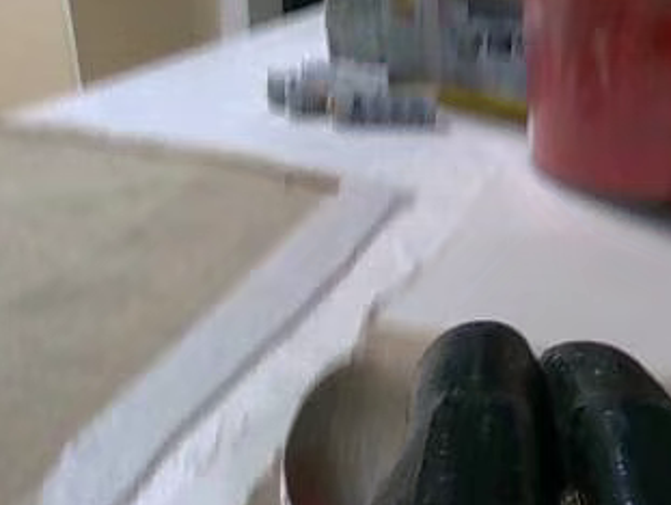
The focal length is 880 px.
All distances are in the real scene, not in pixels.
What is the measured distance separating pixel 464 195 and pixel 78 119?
171mm

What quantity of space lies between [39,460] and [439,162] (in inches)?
8.25

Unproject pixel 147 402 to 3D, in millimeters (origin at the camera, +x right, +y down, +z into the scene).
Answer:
(-40, 33, 193)

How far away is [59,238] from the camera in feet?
0.892

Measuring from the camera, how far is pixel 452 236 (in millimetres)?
280

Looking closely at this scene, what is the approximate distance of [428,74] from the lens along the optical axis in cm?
41.5

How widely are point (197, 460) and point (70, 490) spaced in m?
0.023

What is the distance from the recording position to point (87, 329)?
22.2cm

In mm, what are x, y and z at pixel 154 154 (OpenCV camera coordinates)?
(-67, -36, 345)

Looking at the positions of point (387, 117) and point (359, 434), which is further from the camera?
point (387, 117)

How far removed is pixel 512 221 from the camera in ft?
0.961

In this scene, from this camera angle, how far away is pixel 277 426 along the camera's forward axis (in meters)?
0.184

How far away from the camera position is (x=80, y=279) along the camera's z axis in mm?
246

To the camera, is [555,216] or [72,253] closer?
[72,253]

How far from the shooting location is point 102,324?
0.224 meters

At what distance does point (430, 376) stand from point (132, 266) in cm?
17.4

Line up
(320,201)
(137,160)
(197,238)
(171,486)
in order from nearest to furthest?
(171,486), (197,238), (320,201), (137,160)

